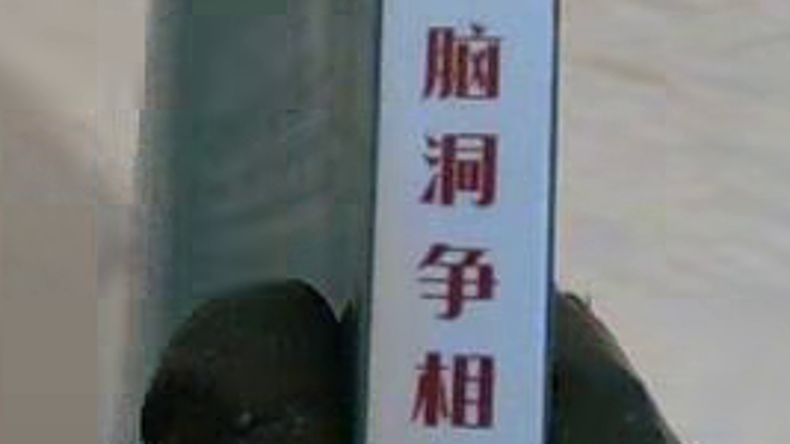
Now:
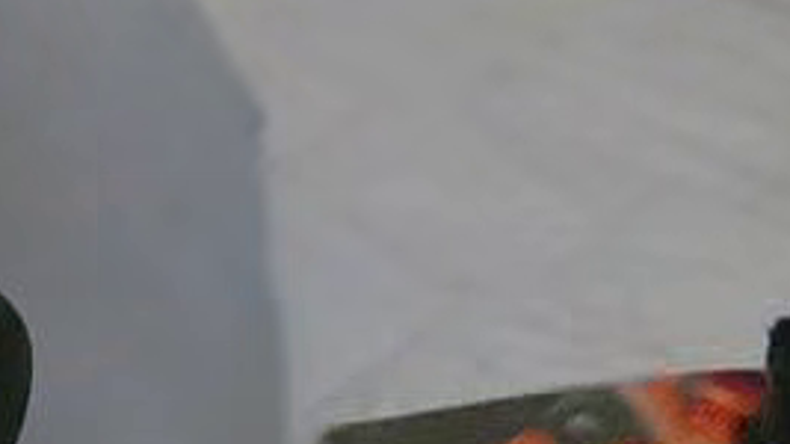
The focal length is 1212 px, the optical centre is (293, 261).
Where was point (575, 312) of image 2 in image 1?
hidden
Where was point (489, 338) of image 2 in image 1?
hidden
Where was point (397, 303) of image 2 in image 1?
hidden
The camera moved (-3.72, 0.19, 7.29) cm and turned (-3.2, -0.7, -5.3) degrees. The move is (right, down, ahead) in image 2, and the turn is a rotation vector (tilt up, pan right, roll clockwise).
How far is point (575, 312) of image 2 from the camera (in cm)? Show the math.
Same point in image 1: hidden, so can't triangulate
Depth by eye ≈ 39.7 cm
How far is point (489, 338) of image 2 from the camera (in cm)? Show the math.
Same point in image 1: hidden, so can't triangulate
Depth by eye ≈ 38.1 cm
